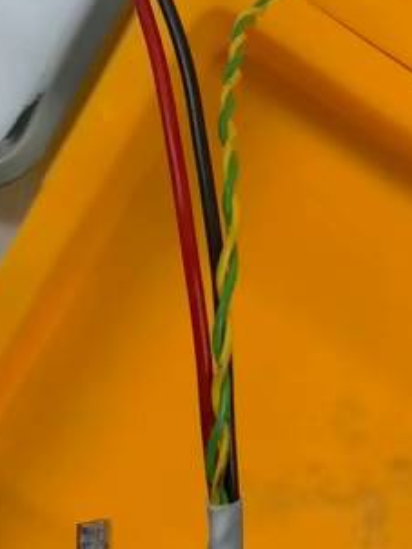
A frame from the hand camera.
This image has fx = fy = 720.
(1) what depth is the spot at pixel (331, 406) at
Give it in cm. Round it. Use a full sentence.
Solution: The range from the camera to the spot at pixel (331, 406) is 31 cm.
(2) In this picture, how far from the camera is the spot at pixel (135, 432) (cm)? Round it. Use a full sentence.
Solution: In this image, the depth of the spot at pixel (135, 432) is roughly 32 cm.
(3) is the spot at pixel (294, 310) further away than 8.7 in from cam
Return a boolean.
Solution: true
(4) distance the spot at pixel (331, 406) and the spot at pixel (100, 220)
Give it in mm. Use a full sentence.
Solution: distance from the spot at pixel (331, 406) to the spot at pixel (100, 220) is roughly 127 mm
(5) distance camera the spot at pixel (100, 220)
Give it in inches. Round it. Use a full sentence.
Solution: The depth of the spot at pixel (100, 220) is 11 in.
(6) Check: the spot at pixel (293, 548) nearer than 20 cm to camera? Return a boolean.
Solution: false
